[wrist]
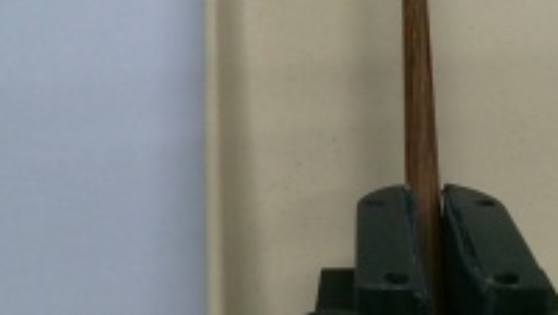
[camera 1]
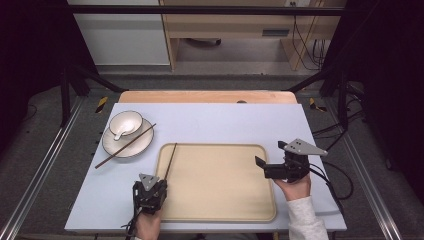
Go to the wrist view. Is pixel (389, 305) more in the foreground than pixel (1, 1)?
yes
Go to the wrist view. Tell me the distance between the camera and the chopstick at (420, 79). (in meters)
0.129 m
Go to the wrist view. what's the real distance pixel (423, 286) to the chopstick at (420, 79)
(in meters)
0.067 m
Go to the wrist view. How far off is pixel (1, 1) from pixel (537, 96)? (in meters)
0.134 m
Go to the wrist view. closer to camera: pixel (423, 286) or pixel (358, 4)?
pixel (423, 286)
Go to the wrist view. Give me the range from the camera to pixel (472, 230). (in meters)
0.081 m
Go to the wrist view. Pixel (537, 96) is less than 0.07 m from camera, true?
no
